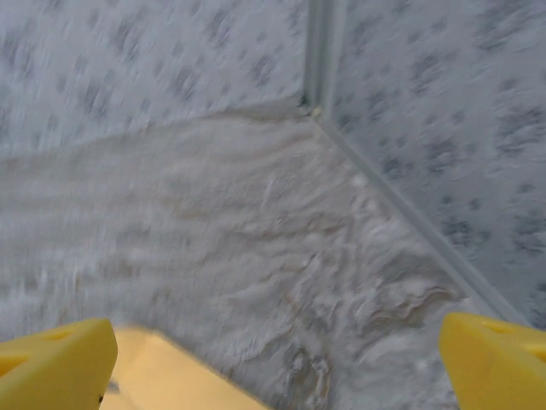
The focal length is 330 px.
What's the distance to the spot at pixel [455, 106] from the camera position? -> 315 millimetres.
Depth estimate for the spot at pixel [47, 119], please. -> 418 millimetres.
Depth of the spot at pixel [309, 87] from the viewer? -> 523 millimetres.
